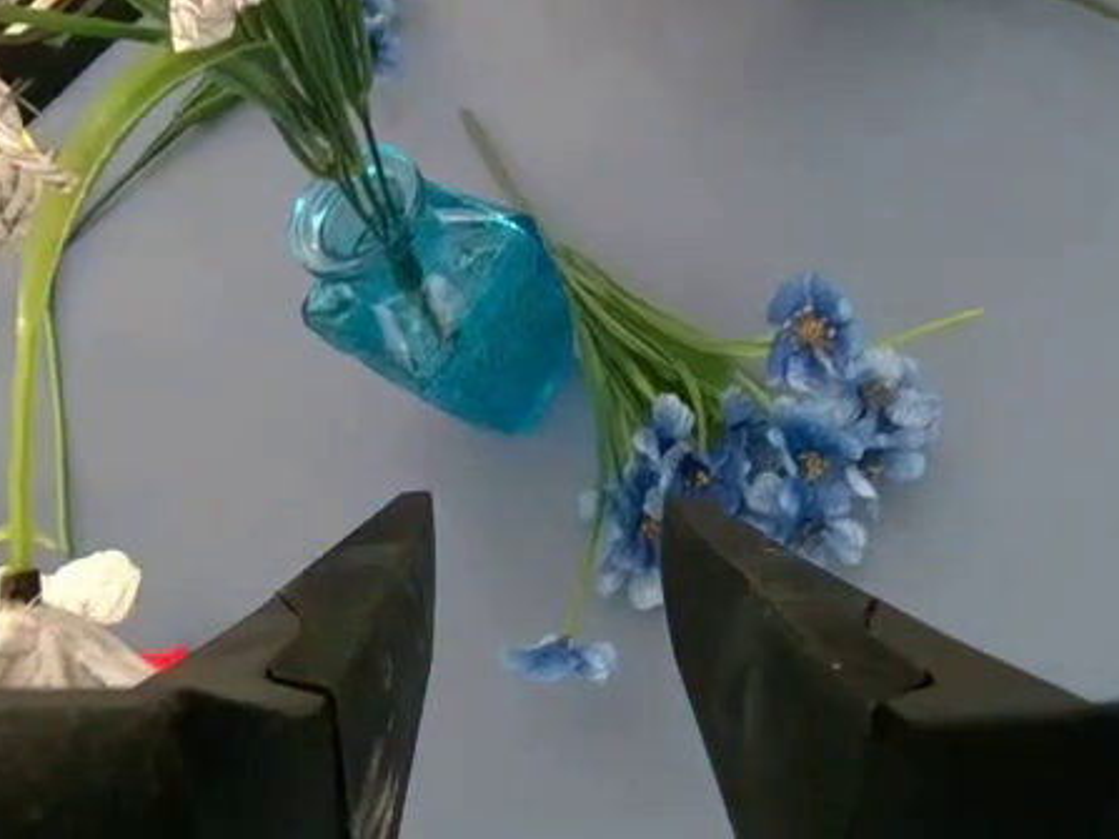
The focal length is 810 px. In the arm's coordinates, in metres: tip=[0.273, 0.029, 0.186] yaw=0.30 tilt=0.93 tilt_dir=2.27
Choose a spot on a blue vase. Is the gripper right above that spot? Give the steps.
Blue vase: pixel (439, 301)
Going straight down, the gripper lands at: (777, 690)
Gap right in the picture ≈ -0.072 m
Gap up in the picture ≈ 0.112 m
Picture right, in the arm's axes = (cos(yaw), sin(yaw)) = (cos(0.30), sin(0.30)) = (0.955, 0.296)
Picture up, in the arm's axes = (-sin(yaw), cos(yaw)) = (-0.296, 0.955)
Move = gap right · picture right + gap up · picture up = -0.072 · (0.955, 0.296) + 0.112 · (-0.296, 0.955) = (-0.102, 0.086) m
Target = tip + move = (0.273, 0.029) + (-0.102, 0.086) = (0.171, 0.115) m
Length of the move = √((-0.102)² + 0.086²) = 0.133 m
Lined up (within 0.02 m)? 0.133 ≥ 0.02, so no
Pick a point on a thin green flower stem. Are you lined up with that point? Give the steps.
Thin green flower stem: pixel (917, 334)
Going straight down, the gripper lands at: (777, 690)
Gap right in the picture ≈ 0.066 m
Gap up in the picture ≈ 0.117 m
Picture right, in the arm's axes = (cos(yaw), sin(yaw)) = (cos(0.30), sin(0.30)) = (0.955, 0.296)
Picture up, in the arm's axes = (-sin(yaw), cos(yaw)) = (-0.296, 0.955)
Move = gap right · picture right + gap up · picture up = 0.066 · (0.955, 0.296) + 0.117 · (-0.296, 0.955) = (0.028, 0.131) m
Target = tip + move = (0.273, 0.029) + (0.028, 0.131) = (0.301, 0.160) m
Length of the move = √(0.028² + 0.131²) = 0.134 m
Lined up (within 0.02 m)? 0.134 ≥ 0.02, so no
